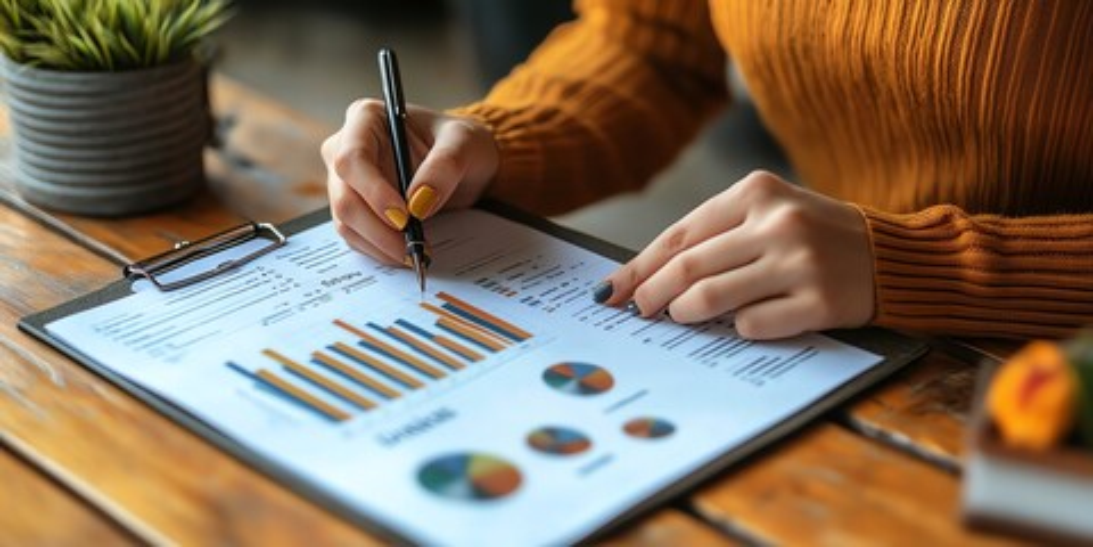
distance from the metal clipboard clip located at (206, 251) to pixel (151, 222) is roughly 95 millimetres
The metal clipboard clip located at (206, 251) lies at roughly 1157 millimetres from the camera.
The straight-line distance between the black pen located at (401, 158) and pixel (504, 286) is 101 millimetres.
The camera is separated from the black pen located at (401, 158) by 1168 millimetres.
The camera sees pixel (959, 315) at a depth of 1092 millimetres.
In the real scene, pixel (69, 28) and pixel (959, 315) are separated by 483 millimetres, point to point.
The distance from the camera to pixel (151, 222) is 1241 millimetres.
